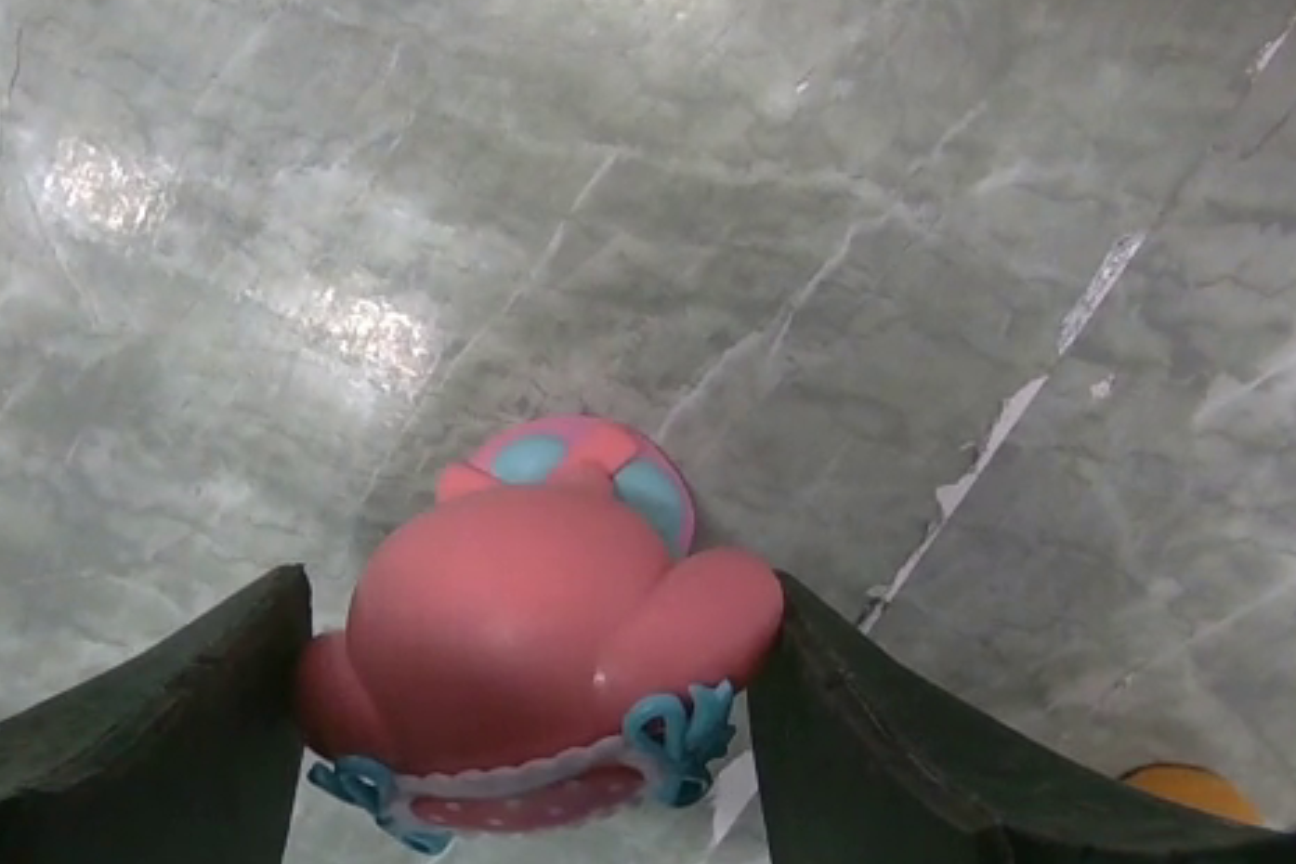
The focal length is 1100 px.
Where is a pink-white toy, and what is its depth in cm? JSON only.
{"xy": [536, 670], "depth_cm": 11.0}
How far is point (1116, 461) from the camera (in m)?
0.153
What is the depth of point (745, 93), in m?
0.144
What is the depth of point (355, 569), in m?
0.169
